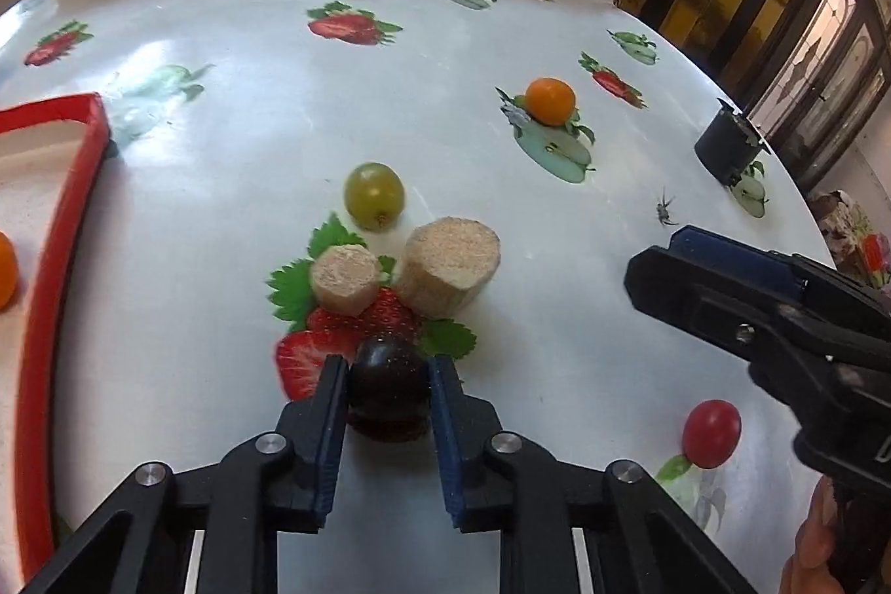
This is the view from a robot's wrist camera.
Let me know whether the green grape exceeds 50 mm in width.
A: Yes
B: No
B
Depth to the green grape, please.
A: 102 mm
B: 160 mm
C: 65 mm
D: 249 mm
B
